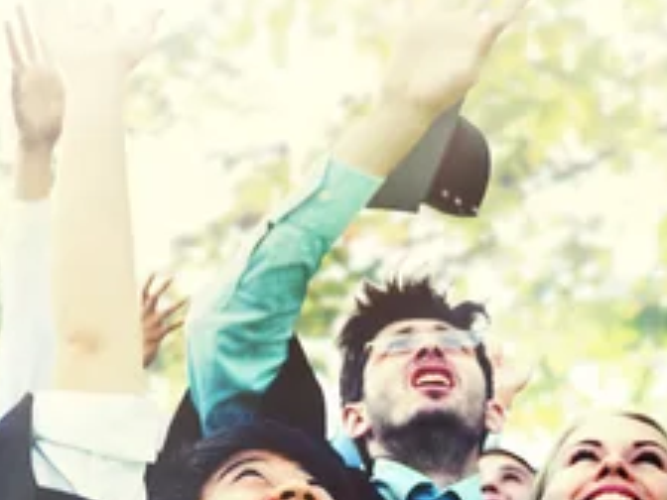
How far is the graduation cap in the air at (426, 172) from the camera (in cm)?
310.2
